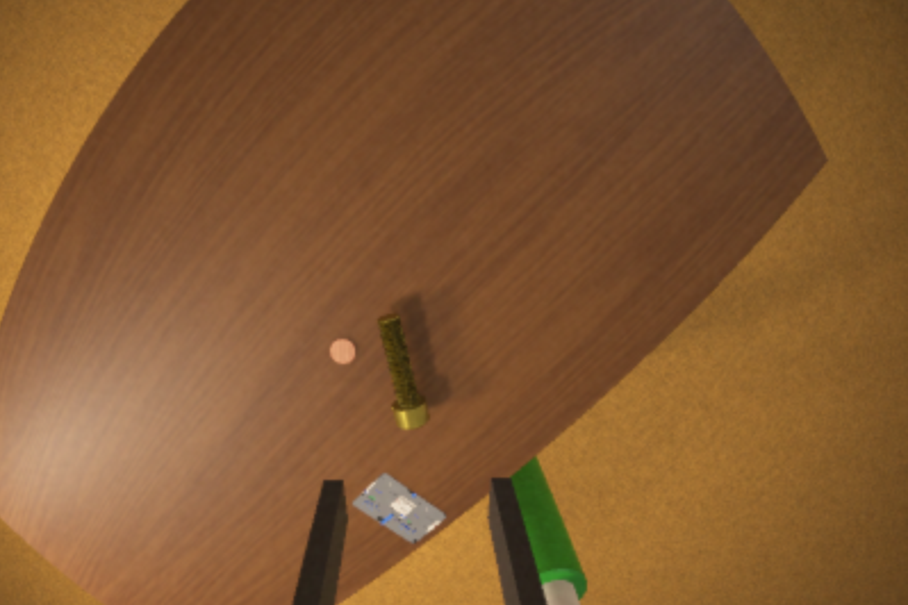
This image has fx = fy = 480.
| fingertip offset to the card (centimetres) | left 1.8, down 23.0, forward 27.2 |
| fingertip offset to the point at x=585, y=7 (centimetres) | right 14.4, up 25.1, forward 28.0 |
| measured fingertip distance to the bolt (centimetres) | 26.8 |
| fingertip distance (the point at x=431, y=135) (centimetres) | 30.5 |
